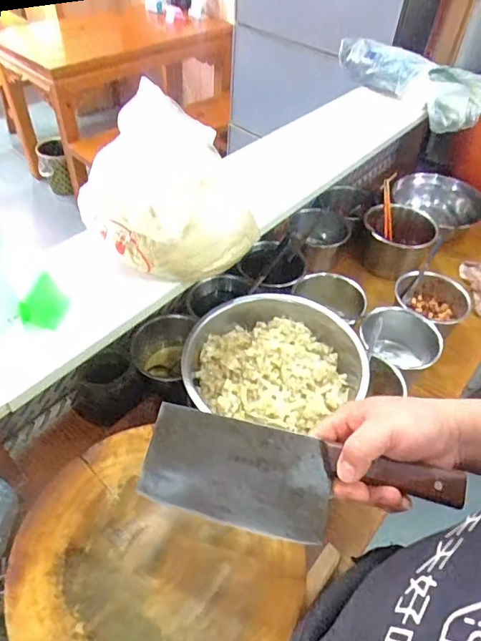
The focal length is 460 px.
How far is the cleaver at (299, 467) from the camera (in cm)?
41.6
